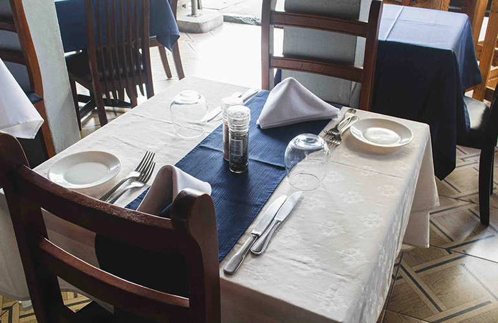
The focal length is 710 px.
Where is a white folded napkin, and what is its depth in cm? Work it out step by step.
Position in the image: (293, 106)
Endpoints: (262, 107), (337, 108)
Apparent span = sqrt((337 - 262)^2 + (108 - 107)^2) = 75 px
Real span: about 19.7 cm
Distance from the camera = focal length * real span / apparent span = 710 * 19.7 / 75 = 186.5 cm
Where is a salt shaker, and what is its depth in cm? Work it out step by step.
Position in the image: (238, 137)
Endpoints: (238, 105), (238, 172)
Apparent span = 172 - 105 = 67 px
Real span: about 15.1 cm
Distance from the camera = focal length * real span / apparent span = 710 * 15.1 / 67 = 160.0 cm
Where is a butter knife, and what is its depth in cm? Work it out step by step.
Position in the image: (253, 236)
Endpoints: (226, 273), (284, 195)
Apparent span = sqrt((284 - 226)^2 + (273 - 195)^2) = 97 px
Real span: about 19.9 cm
Distance from the camera = focal length * real span / apparent span = 710 * 19.9 / 97 = 145.7 cm
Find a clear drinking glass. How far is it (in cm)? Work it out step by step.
Position in the image: (306, 161)
Endpoints: (304, 190), (308, 134)
Apparent span = sqrt((308 - 304)^2 + (190 - 134)^2) = 56 px
Real span: about 13.1 cm
Distance from the camera = focal length * real span / apparent span = 710 * 13.1 / 56 = 166.1 cm
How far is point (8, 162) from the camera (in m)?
1.27
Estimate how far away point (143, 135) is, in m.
1.83
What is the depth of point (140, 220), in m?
1.16
